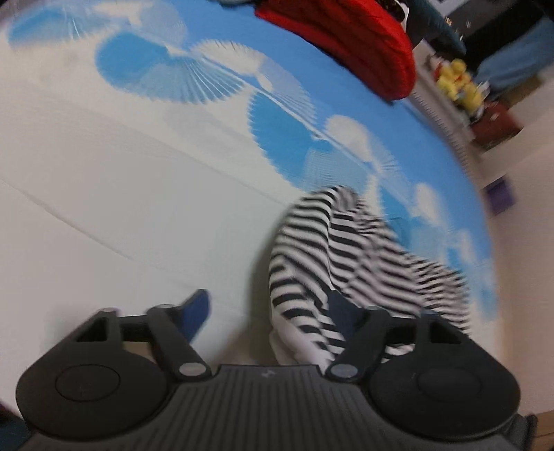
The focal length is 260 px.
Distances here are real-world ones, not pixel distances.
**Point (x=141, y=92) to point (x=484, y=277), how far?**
around 130.3 centimeters

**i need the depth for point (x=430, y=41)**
around 136.5 centimeters

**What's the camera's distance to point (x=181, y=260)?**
around 27.2 centimeters

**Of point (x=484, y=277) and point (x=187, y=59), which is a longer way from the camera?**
point (x=484, y=277)

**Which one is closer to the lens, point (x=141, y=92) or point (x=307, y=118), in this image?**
point (x=141, y=92)

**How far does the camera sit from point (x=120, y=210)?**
around 25.1 centimeters

